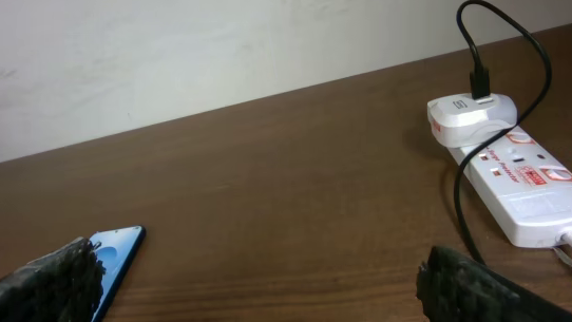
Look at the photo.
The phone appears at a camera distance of 380 mm.
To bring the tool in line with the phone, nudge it left.
